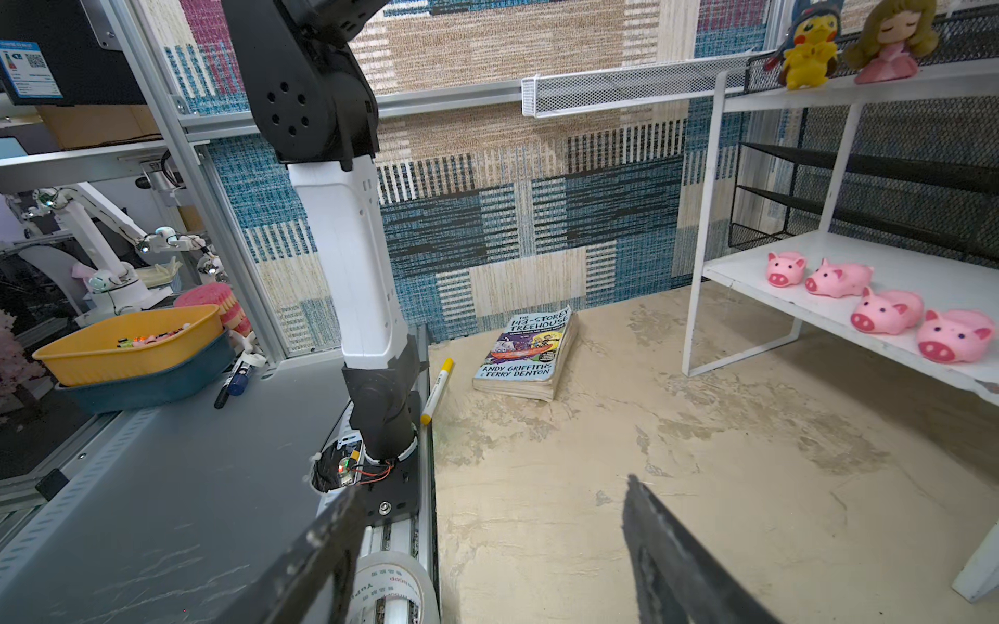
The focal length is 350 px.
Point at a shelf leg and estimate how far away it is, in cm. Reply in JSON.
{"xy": [723, 76], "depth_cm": 35.0}
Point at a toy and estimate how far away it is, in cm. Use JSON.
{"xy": [886, 313], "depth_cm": 27.2}
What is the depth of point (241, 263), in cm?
63.3
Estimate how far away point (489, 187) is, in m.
0.673
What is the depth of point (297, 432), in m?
0.521
